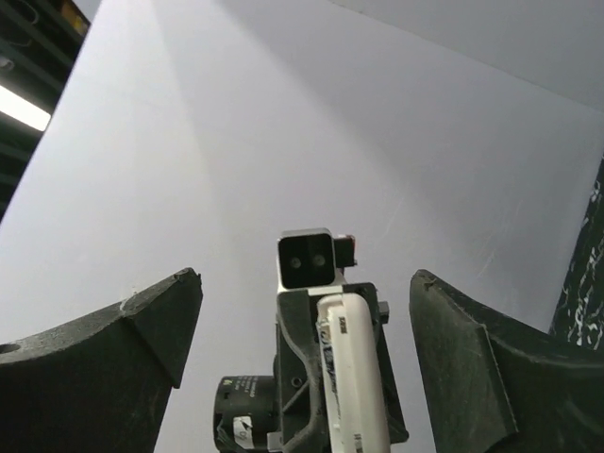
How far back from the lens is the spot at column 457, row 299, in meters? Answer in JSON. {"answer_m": 0.107}
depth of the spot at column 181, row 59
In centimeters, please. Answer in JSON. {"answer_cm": 73.5}
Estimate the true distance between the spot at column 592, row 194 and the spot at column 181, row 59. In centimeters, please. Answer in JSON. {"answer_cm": 77.4}
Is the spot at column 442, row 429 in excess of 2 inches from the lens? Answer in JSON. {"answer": true}
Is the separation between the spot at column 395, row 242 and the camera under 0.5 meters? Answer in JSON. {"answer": false}
